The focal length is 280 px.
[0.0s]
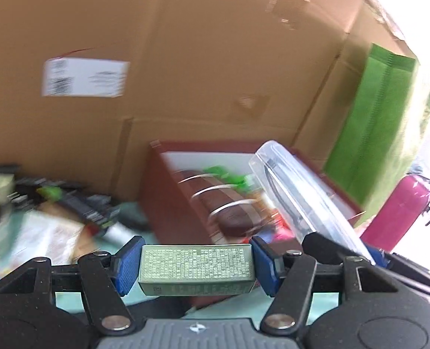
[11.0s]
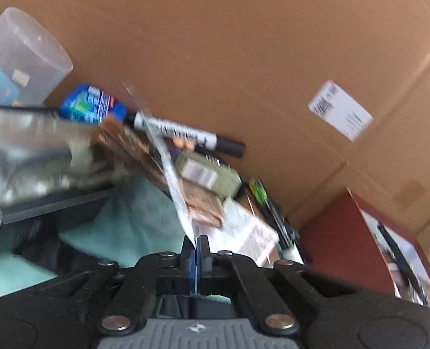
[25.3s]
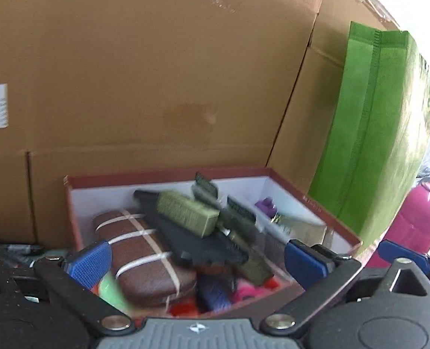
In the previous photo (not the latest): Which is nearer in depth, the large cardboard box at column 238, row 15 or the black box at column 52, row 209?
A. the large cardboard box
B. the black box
B.
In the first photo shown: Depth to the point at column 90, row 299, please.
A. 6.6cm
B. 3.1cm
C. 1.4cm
A.
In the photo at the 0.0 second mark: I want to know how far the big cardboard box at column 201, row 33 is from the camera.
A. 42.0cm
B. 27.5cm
B.
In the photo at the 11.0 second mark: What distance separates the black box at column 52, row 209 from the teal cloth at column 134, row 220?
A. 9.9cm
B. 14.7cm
A.
